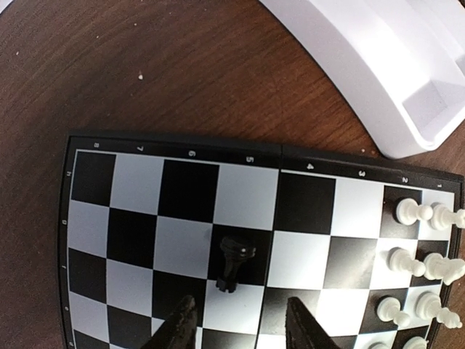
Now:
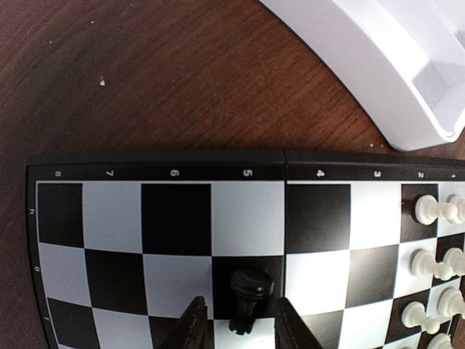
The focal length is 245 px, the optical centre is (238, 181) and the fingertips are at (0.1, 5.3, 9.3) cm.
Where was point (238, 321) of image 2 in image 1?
[224, 280]
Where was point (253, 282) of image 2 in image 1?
[239, 244]
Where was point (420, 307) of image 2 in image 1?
[395, 302]
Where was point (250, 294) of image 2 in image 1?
[235, 253]
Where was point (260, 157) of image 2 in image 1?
[261, 148]
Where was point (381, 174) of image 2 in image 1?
[365, 174]
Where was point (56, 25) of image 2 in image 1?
[103, 22]
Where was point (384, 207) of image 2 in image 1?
[366, 203]
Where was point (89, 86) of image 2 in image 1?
[128, 78]
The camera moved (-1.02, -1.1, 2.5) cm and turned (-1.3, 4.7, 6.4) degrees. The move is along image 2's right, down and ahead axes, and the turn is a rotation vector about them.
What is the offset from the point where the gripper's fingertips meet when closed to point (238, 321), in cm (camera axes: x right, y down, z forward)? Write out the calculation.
In image 1: (224, 280)
Lens distortion: too large to triangulate
Estimated depth ≈ 9.6 cm
Right of the camera ≈ 0.0 cm
Down from the camera ≈ 6.1 cm
Offset = (right, down, depth) - fingertips = (0.0, 6.1, 9.6) - (0.1, 5.3, 9.3) = (-0.1, 0.8, 0.3) cm
Would the fingertips close on that exact spot? yes
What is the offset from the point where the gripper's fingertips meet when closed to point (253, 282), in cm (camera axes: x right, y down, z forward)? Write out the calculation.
In image 1: (239, 244)
Lens distortion: too large to triangulate
Estimated depth ≈ 9.2 cm
Right of the camera ≈ 0.6 cm
Down from the camera ≈ 4.0 cm
Offset = (right, down, depth) - fingertips = (0.6, 4.0, 9.2) - (0.1, 5.3, 9.3) = (0.5, -1.3, -0.1) cm
Would the fingertips close on that exact spot? maybe
